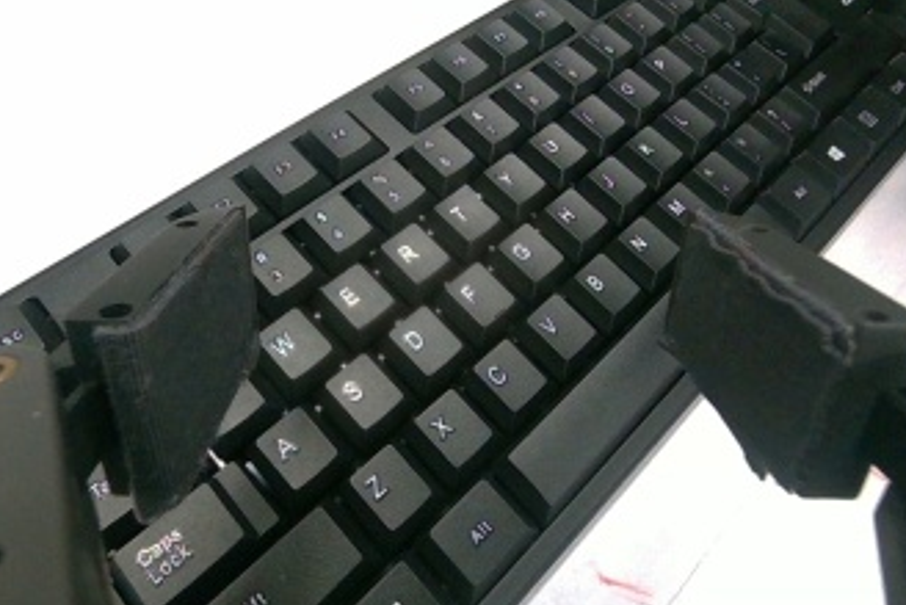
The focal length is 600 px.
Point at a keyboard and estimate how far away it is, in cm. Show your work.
Position in the image: (473, 200)
Opposite edges: (400, 64), (636, 467)
Span in the image = sqrt((636 - 400)^2 + (467 - 64)^2) = 467 px
Actual span ≈ 13.1 cm
Depth = focal length * actual span / span in the image = 600 * 13.1 / 467 = 16.8 cm
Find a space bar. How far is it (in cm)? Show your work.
Position in the image: (575, 437)
Opposite edges: (578, 387), (626, 433)
Span in the image = sqrt((626 - 578)^2 + (433 - 387)^2) = 66 px
Actual span ≈ 1.5 cm
Depth = focal length * actual span / span in the image = 600 * 1.5 / 66 = 13.6 cm
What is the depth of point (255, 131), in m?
0.189
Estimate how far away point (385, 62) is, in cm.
21.1
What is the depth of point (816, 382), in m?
0.073
